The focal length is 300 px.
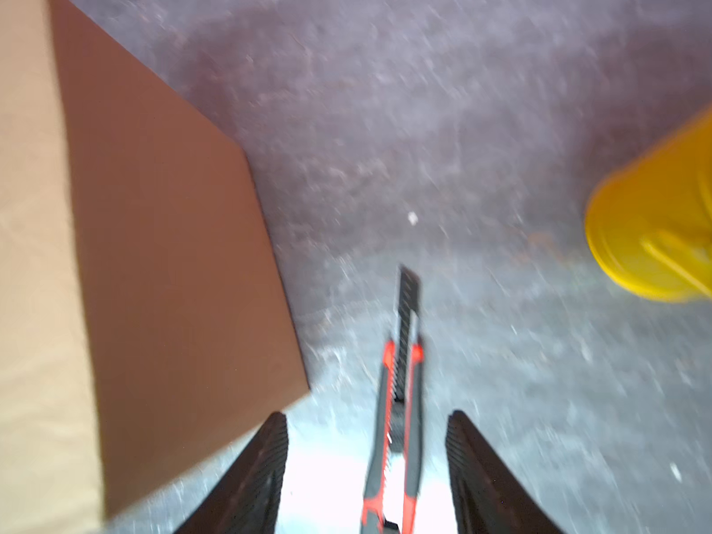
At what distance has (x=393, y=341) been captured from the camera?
244mm

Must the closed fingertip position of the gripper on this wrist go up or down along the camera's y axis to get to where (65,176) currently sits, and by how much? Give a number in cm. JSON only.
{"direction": "up", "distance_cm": 8.3}

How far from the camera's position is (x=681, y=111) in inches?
8.34

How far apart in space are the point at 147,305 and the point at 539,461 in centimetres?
25.8

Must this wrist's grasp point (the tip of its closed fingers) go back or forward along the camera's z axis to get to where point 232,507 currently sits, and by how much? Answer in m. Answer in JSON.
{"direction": "back", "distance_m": 0.031}

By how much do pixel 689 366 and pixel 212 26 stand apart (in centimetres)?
51.5

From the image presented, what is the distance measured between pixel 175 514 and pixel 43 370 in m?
0.238

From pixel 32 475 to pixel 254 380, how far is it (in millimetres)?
97

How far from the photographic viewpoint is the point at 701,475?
187 millimetres

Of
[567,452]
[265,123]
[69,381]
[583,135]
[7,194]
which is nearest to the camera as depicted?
[69,381]

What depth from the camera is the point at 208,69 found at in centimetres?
32.9

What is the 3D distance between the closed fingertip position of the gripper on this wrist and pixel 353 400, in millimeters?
160

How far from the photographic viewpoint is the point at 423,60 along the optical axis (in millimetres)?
267

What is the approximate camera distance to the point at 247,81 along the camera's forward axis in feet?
1.029

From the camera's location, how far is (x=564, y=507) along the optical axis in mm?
203

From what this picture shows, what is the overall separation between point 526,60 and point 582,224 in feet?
0.447

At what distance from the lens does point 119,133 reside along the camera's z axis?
0.156 metres

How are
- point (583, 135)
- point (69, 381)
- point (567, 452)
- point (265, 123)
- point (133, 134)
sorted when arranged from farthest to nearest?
1. point (265, 123)
2. point (583, 135)
3. point (567, 452)
4. point (133, 134)
5. point (69, 381)

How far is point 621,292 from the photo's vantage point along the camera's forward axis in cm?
20.9

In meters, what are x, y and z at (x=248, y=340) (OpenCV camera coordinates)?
(-0.070, 0.045, 0.201)

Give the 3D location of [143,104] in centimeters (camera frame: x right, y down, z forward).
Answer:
(-12.8, -9.2, 18.1)

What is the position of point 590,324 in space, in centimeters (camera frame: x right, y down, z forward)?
(16.7, 3.8, 21.1)

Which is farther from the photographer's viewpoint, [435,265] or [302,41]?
[302,41]

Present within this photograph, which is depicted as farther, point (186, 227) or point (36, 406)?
point (186, 227)

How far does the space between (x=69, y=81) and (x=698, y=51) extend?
40.0cm

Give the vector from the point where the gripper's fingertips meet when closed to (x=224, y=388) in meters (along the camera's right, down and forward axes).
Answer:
(-0.072, 0.013, 0.071)

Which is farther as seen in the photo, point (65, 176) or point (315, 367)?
point (315, 367)
